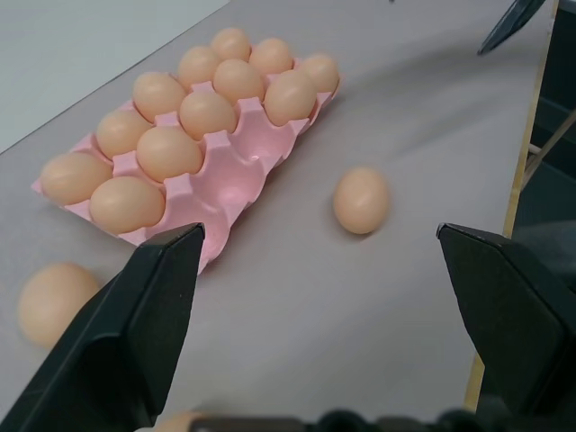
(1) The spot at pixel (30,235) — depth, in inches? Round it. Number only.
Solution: 9
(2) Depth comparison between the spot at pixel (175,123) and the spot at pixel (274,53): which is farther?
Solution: spot at pixel (274,53)
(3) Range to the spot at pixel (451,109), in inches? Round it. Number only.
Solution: 13
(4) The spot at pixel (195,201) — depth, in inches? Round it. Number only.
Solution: 9
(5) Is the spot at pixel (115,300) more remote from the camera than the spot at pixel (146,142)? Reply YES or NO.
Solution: NO.
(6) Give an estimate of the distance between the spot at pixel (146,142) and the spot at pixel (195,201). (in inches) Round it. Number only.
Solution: 2
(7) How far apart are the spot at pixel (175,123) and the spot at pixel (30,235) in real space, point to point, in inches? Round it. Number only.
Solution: 5
